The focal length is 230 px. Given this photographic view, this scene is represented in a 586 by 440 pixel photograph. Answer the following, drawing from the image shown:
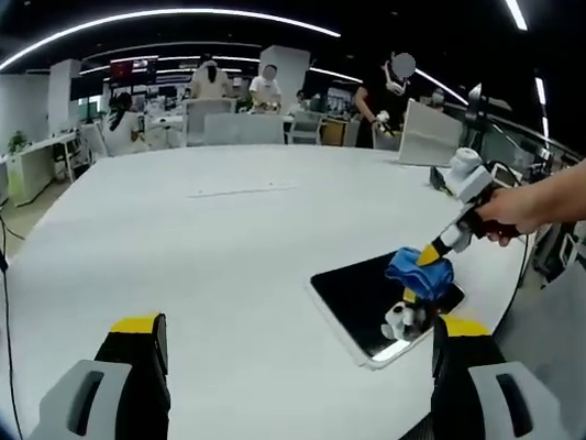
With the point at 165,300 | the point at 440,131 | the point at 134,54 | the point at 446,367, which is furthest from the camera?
the point at 134,54

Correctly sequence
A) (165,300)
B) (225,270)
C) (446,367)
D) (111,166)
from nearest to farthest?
1. (446,367)
2. (165,300)
3. (225,270)
4. (111,166)

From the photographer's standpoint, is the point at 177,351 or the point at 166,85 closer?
the point at 177,351

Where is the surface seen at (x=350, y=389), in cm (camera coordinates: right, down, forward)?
(5.6, 16.8, 18.1)

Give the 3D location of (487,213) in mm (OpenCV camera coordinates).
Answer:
(275, -10, 245)

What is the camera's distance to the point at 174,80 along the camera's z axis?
434.8cm

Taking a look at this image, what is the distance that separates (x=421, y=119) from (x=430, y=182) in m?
0.465

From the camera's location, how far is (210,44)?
13.173ft

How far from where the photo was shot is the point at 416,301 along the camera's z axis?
290 mm

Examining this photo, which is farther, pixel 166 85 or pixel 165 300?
pixel 166 85

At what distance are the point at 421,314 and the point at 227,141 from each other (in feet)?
3.826

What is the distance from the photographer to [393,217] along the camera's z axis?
55.5cm

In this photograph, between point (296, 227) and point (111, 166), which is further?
point (111, 166)

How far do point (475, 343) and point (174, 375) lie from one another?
0.246 meters

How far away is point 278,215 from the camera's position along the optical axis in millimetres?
502

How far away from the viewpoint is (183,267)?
32.1cm

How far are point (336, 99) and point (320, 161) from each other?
464.1 centimetres

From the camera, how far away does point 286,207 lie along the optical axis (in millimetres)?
541

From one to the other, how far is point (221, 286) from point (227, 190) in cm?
35.2

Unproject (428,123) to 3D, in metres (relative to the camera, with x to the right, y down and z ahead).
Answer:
(0.792, -0.570, 1.122)

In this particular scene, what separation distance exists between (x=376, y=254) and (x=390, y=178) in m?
0.594

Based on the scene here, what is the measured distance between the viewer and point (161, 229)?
1.327ft

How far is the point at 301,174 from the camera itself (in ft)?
2.587
